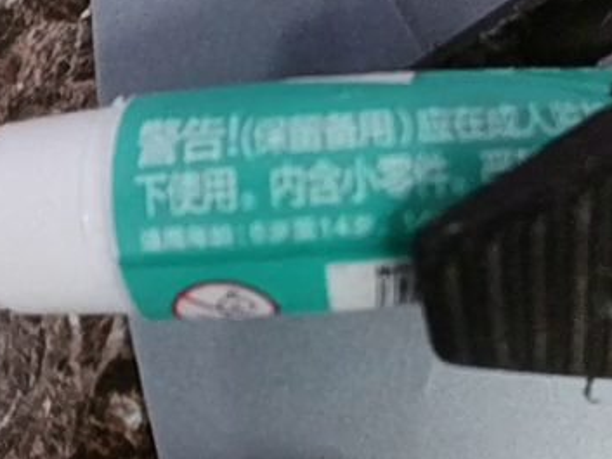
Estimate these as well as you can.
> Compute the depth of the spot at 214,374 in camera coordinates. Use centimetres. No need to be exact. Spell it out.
nine centimetres
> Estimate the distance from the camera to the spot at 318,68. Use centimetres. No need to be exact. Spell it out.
ten centimetres
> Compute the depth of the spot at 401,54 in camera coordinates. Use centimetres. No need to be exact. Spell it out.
ten centimetres
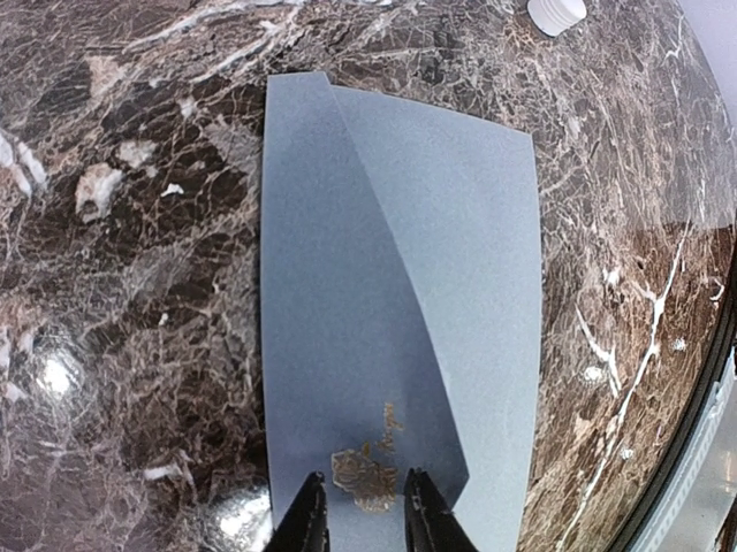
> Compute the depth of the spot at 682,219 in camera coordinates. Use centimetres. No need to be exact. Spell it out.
twenty-two centimetres
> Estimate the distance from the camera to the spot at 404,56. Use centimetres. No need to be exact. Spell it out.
thirteen centimetres
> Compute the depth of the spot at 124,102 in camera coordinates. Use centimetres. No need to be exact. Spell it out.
nine centimetres
